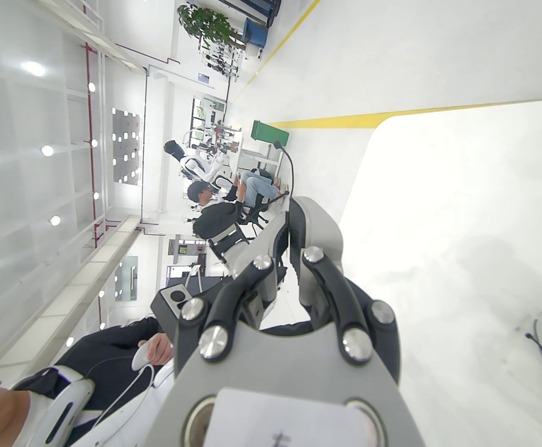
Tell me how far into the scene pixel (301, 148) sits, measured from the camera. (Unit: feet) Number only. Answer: 7
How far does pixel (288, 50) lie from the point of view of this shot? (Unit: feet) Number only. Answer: 10
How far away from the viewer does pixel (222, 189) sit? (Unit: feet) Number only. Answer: 9
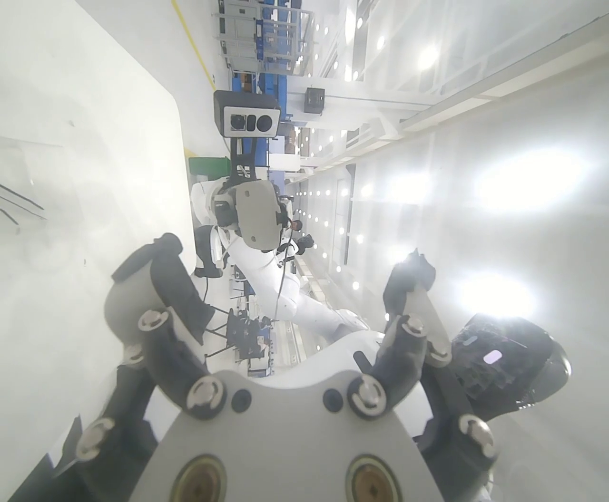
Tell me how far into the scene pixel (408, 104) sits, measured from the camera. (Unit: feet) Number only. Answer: 13
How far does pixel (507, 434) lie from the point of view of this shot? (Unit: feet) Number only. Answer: 8
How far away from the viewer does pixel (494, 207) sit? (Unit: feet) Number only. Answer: 8
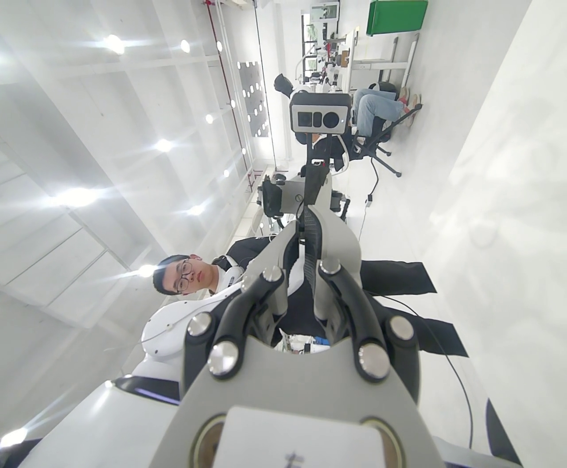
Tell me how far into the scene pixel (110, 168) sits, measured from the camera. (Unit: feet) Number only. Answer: 9
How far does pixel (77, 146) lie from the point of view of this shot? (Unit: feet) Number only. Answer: 9
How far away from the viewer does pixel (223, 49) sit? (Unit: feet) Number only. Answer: 16
